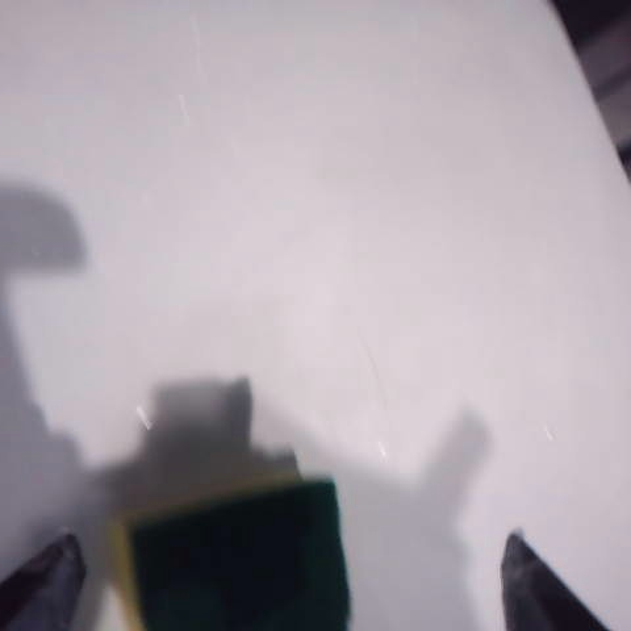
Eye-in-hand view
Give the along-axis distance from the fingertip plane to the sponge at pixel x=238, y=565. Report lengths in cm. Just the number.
5.2

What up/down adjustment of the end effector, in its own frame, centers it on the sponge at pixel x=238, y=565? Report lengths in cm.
6.9 down

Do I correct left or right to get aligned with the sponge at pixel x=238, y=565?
left

